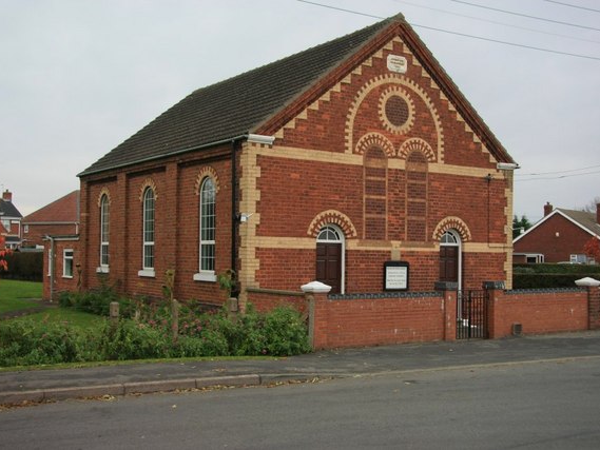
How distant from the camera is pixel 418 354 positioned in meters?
16.1

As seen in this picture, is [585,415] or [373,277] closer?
[585,415]

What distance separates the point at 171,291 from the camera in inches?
884

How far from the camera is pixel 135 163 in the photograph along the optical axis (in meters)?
25.5

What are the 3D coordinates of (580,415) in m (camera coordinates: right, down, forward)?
(3.64, 2.48, 9.68)

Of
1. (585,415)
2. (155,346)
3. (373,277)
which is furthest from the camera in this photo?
(373,277)

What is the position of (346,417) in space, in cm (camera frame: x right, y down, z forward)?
(59, 244, 936)

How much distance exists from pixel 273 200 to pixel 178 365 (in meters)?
7.40

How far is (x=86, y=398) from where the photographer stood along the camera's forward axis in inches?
420

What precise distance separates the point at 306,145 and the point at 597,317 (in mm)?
10224

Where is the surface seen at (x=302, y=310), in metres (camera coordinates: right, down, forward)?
(0.05, 1.90, 16.50)

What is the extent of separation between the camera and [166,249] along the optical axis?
23444 mm

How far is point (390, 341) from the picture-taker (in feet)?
57.5

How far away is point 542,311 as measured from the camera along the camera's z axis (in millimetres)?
20890

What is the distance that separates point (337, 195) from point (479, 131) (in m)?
6.03

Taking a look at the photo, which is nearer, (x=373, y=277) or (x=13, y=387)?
(x=13, y=387)

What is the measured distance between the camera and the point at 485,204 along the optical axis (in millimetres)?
24048

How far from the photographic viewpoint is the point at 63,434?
27.4 feet

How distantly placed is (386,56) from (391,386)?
12636 mm

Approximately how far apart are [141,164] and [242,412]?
17.0 metres

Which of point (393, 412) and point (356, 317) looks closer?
point (393, 412)

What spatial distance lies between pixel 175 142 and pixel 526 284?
18346 millimetres

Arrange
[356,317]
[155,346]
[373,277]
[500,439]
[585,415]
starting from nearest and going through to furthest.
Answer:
[500,439] → [585,415] → [155,346] → [356,317] → [373,277]
